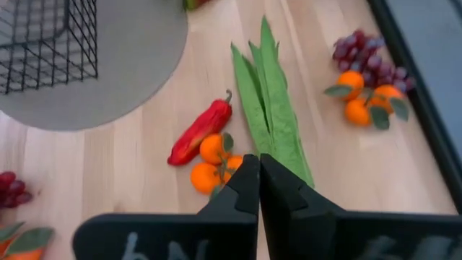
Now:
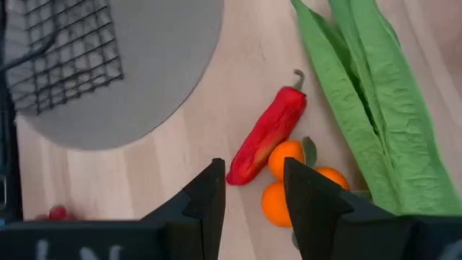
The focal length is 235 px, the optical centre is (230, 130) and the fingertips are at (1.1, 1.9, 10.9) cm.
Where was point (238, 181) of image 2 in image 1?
[176, 161]
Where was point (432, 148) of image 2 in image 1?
[295, 140]
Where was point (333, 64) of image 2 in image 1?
[249, 88]
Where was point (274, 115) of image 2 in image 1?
[207, 117]
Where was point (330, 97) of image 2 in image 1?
[246, 109]
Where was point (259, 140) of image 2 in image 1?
[195, 132]
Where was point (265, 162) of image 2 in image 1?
[197, 148]
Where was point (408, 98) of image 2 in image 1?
[285, 111]
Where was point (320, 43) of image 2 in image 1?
[245, 76]
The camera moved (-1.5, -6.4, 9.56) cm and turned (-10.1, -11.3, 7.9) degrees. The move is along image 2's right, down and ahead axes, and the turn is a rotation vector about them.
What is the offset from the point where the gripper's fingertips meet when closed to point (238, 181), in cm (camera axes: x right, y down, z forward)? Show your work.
Same point in image 1: (176, 161)
Lens distortion: small
Corrected for the turn = (176, 161) rotated by (10.1, 11.3, -7.9) degrees = (225, 123)
Shift in y = 123 − 181 = -58 px
Pixels from centre = 123 − 130 = -7 px
Depth = (focal length × move down − pixels from centre × move ahead) / shift = (235 × (-6.4) − (-7) × 9.56) / (-58) = (-1504 − (-66.92)) / (-58) = -1437.08 / (-58) = 24.8 cm
Right of the camera = (x − centre x) × depth / focal length = (238 − 230) × 24.8 / 235 = 0.8 cm
Down from the camera = (y − centre y) × depth / focal length = (181 − 130) × 24.8 / 235 = 5.4 cm
Offset = (right, down, depth) − fingertips = (0.8, 5.4, 24.8) − (1.1, 1.9, 10.9) = (-0.3, 3.5, 13.9) cm
Between the fingers? no
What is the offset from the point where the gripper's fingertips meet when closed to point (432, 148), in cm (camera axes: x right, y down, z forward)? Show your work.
Same point in image 1: (295, 140)
Lens distortion: small
Corrected for the turn = (295, 140) rotated by (10.1, 11.3, -7.9) degrees = (347, 84)
Shift in x = 347 − 432 = -85 px
Pixels from centre = 347 − 230 = 117 px
Depth = (focal length × move right − pixels from centre × move ahead) / shift = (235 × (-1.5) − 117 × 9.56) / (-85) = (-352.5 − 1118.52) / (-85) = -1471.02 / (-85) = 17.3 cm
Right of the camera ≈ 15.1 cm
Down from the camera ≈ 1.4 cm
Offset = (right, down, depth) − fingertips = (15.1, 1.4, 17.3) − (1.1, 1.9, 10.9) = (14.0, -0.5, 6.4) cm
Between the fingers? no
